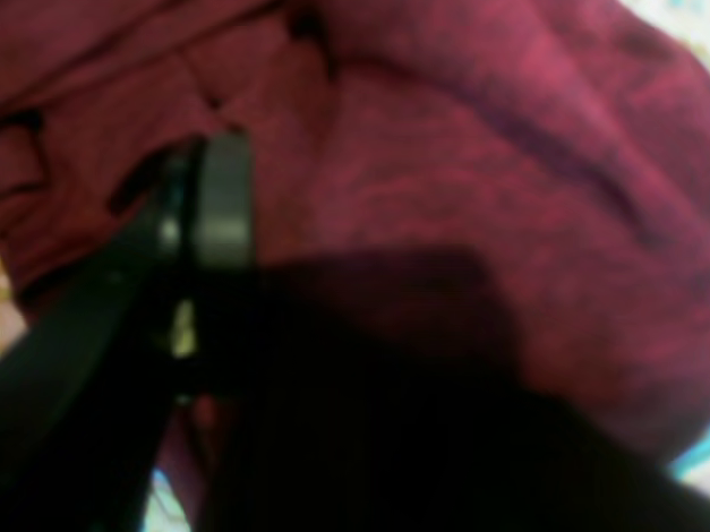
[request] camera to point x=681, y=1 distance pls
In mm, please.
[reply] 185 mm.
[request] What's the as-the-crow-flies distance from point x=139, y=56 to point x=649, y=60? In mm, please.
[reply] 130 mm.
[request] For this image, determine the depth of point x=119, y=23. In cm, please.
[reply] 15.0 cm.
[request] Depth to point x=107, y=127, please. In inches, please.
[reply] 6.1 in.
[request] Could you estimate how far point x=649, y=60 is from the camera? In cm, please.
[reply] 16.6 cm.
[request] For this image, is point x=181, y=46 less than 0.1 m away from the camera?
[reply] No.
